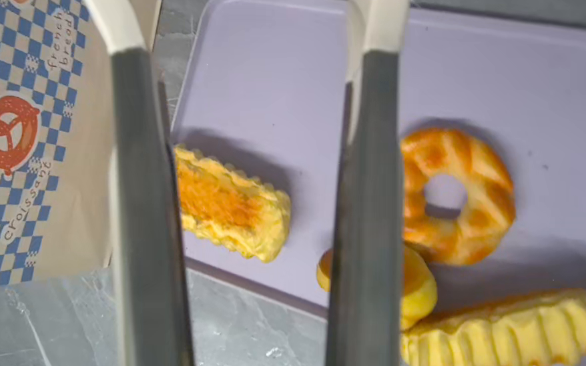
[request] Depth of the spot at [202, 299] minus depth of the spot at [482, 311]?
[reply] 10.2 cm.
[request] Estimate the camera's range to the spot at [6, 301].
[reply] 48.7 cm.
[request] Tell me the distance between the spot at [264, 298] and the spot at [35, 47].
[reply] 27.2 cm.
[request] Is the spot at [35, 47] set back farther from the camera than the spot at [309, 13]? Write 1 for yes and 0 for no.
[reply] 0
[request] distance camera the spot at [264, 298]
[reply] 41.1 cm.
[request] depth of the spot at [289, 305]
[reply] 40.8 cm.
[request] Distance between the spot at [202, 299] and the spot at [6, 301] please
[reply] 23.3 cm.
